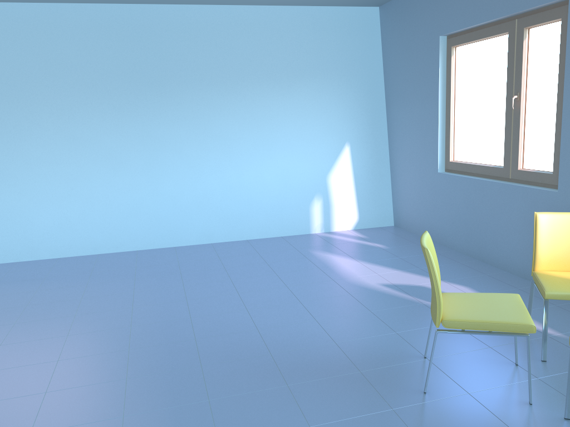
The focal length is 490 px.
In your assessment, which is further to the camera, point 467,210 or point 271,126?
point 271,126

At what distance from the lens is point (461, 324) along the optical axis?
7.24 feet

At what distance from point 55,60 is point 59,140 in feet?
2.52

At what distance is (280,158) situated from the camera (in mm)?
5415

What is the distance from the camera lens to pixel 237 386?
2456 millimetres

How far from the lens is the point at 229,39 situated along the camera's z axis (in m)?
5.23

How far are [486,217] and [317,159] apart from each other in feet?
6.61

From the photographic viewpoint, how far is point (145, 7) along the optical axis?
5.00 m

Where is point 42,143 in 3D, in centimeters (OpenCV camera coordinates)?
(-238, -69, 484)

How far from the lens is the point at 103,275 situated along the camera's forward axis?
4.39 metres

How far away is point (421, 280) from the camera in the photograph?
3868 mm

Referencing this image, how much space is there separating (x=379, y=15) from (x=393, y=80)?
822 millimetres

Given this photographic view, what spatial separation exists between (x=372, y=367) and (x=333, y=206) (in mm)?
3154

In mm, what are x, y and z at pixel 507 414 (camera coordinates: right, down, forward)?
(957, 866, 2125)

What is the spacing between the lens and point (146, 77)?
5.03m

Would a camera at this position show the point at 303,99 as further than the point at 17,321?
Yes

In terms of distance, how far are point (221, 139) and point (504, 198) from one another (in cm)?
283

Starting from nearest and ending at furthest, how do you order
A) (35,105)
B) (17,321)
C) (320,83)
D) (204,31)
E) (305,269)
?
(17,321) → (305,269) → (35,105) → (204,31) → (320,83)

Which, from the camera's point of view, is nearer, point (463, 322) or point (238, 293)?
point (463, 322)

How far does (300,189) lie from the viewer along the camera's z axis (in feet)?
18.0

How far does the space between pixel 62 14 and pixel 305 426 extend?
4.53 metres

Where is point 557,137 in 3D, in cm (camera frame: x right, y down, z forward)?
(189, -53, 342)

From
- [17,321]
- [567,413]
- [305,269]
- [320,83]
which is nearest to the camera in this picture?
[567,413]
